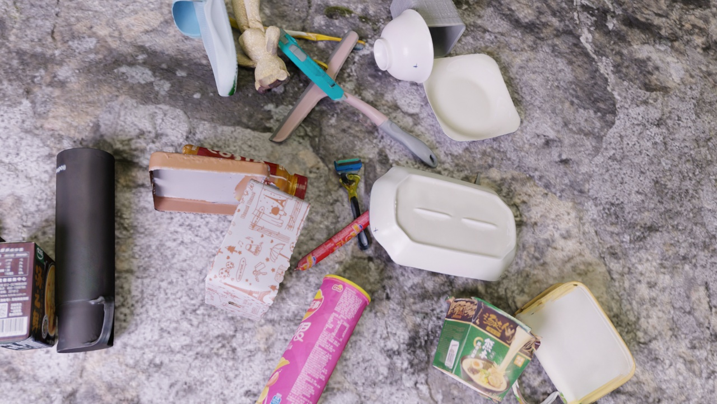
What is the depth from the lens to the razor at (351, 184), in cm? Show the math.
Edges: (350, 158), (362, 250)
Actual size across the view: about 14.0 cm
Size in pixels = sqrt((362 - 350)^2 + (250 - 158)^2) = 93 px
Focal length: about 510 px
Depth = focal length * actual size / size in pixels = 510 * 14.0 / 93 = 76.8 cm
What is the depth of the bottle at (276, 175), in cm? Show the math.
Edges: (187, 144), (306, 190)
Actual size across the view: about 17.9 cm
Size in pixels = sqrt((306 - 187)^2 + (190 - 144)^2) = 128 px
Depth = focal length * actual size / size in pixels = 510 * 17.9 / 128 = 71.3 cm
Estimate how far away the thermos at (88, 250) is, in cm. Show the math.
Edges: (85, 148), (84, 351)
Actual size across the view: about 24.7 cm
Size in pixels = sqrt((85 - 84)^2 + (351 - 148)^2) = 203 px
Depth = focal length * actual size / size in pixels = 510 * 24.7 / 203 = 62.1 cm
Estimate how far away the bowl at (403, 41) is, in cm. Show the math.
Edges: (408, 9), (408, 81)
Actual size across the view: about 11.7 cm
Size in pixels = 81 - 9 = 72 px
Depth = focal length * actual size / size in pixels = 510 * 11.7 / 72 = 82.9 cm
